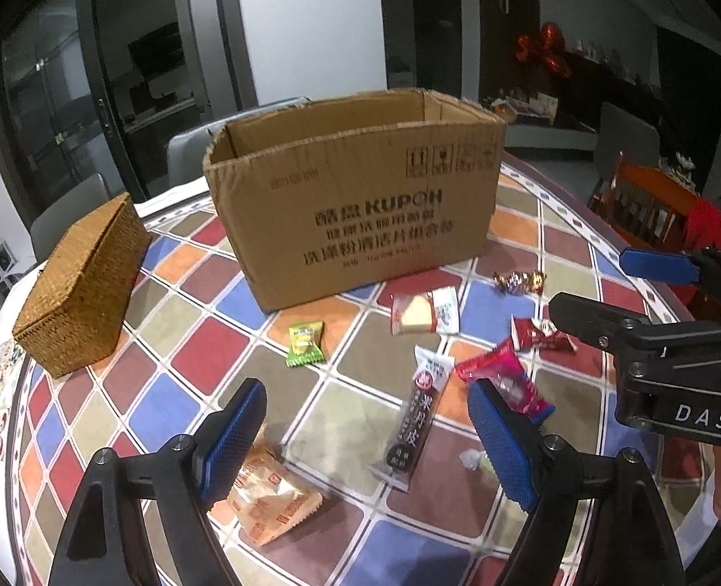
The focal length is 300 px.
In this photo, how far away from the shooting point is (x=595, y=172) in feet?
6.823

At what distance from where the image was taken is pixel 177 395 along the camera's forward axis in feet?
0.715

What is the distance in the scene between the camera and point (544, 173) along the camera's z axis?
1992mm

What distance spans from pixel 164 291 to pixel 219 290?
8.8cm

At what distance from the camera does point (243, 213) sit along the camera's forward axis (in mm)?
190

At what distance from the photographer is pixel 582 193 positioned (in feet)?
5.831

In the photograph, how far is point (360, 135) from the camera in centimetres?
17.4

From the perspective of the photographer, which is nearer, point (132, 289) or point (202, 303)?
point (202, 303)

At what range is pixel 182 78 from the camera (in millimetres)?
2217

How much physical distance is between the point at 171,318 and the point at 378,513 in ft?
0.905

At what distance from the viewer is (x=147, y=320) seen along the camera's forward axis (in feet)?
0.927

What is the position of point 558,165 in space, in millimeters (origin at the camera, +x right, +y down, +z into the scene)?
(1797, -1181, 2129)

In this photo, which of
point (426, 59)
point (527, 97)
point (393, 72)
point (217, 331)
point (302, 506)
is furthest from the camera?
point (393, 72)

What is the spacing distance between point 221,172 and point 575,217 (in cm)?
43.9

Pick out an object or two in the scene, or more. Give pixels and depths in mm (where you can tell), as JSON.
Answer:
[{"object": "clear cake pack", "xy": [421, 311]}, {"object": "open cardboard box", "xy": [360, 204], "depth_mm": 213}, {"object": "green candy", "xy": [304, 343], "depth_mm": 230}, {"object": "closed wicker basket", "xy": [84, 287]}, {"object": "red wrapper", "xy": [541, 333], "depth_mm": 209}, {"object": "long dark bar", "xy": [416, 419], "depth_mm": 179}]

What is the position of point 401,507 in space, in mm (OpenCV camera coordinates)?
(25, 134, 153)

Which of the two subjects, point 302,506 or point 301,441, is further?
point 301,441
